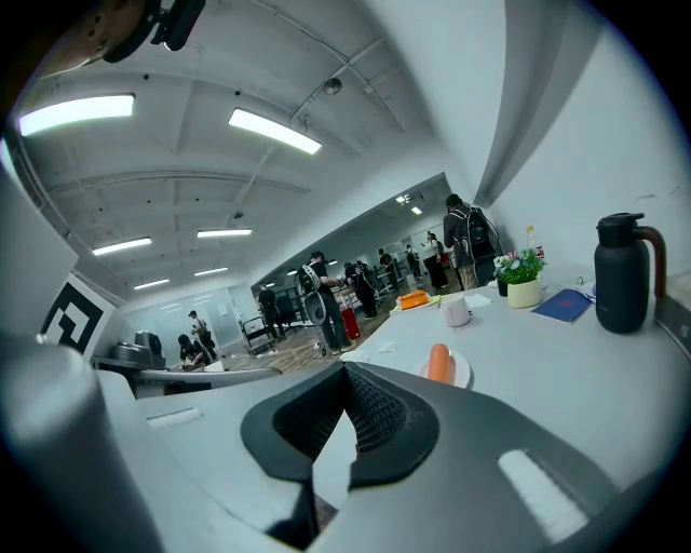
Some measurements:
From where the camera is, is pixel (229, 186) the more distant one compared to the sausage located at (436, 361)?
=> yes
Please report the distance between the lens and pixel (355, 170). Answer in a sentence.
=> Relative to the camera, pixel (355, 170) sits at a depth of 2.80 meters.
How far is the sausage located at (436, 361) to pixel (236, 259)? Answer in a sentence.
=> Pixel (236, 259) lies at a distance from the sausage located at (436, 361) of about 5.69 meters.
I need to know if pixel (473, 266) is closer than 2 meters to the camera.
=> yes
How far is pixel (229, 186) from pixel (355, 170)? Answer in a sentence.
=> The vector from pixel (229, 186) to pixel (355, 170) has a length of 2.51 meters.
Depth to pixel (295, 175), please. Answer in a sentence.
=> The z-distance from the camera to pixel (295, 175) is 2.84 meters.
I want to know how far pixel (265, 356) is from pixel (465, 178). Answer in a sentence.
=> distance from pixel (265, 356) to pixel (465, 178) is roughly 4.43 meters
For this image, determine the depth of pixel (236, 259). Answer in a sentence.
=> From the lens, pixel (236, 259) is about 4.60 meters away.
